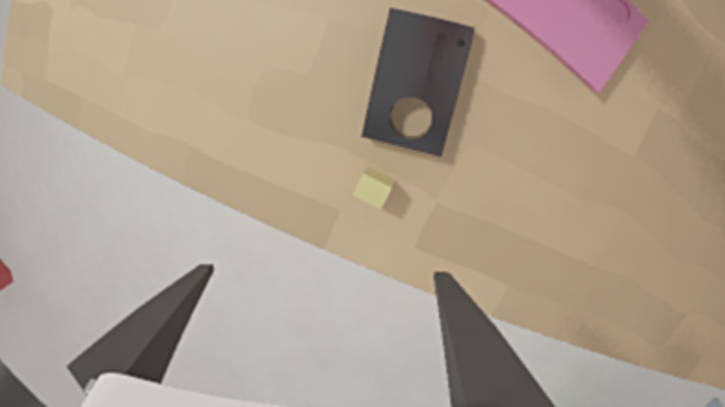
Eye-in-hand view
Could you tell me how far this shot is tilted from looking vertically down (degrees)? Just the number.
23
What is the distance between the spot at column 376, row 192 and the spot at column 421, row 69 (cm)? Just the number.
11.3
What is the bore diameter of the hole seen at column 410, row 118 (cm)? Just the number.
3.6
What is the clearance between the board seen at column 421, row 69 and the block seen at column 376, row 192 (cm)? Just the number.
2.9
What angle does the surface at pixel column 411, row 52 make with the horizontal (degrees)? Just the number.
0
